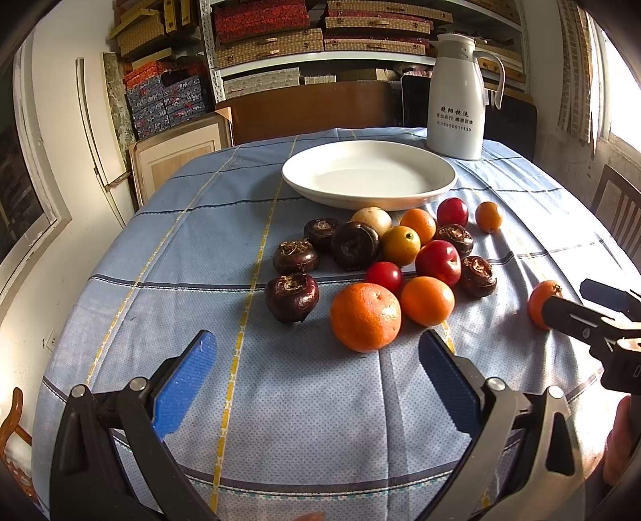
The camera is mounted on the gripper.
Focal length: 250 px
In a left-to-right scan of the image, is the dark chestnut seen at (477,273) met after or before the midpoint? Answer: after
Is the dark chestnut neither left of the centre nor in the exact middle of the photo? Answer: yes
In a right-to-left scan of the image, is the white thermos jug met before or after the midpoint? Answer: before
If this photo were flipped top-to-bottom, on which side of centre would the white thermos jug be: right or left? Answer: right
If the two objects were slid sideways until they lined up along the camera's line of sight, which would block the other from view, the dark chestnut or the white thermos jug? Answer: the dark chestnut
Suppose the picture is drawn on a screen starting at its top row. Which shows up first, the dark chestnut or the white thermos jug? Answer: the white thermos jug
